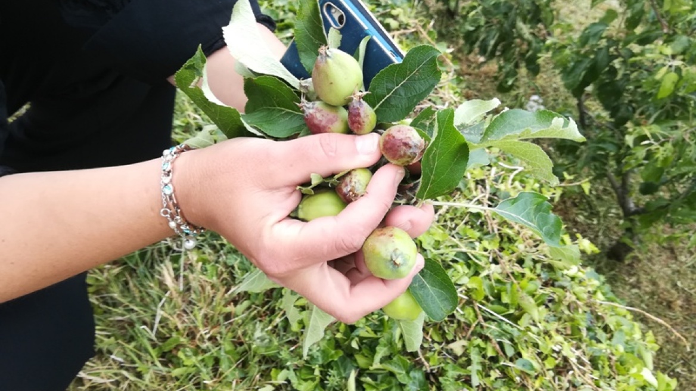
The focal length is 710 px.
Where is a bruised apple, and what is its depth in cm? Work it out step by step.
Position in the image: (390, 253)
Opposite edges: (366, 239), (413, 266)
Apparent size = sqrt((413 - 366)^2 + (266 - 239)^2) = 54 px
True size: about 3.0 cm
Depth = focal length * true size / apparent size = 710 * 3.0 / 54 = 39.4 cm
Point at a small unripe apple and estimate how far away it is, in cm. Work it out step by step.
Position in the image: (336, 75)
Opposite edges: (331, 48), (341, 105)
Apparent size = sqrt((341 - 331)^2 + (105 - 48)^2) = 58 px
True size: about 3.2 cm
Depth = focal length * true size / apparent size = 710 * 3.2 / 58 = 39.2 cm
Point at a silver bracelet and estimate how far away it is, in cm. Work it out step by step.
Position in the image: (172, 202)
Opposite edges: (166, 149), (186, 248)
Apparent size = sqrt((186 - 166)^2 + (248 - 149)^2) = 101 px
True size: about 6.2 cm
Depth = focal length * true size / apparent size = 710 * 6.2 / 101 = 43.6 cm
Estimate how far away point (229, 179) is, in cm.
40.2
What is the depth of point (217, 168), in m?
0.406
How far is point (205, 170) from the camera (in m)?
0.412
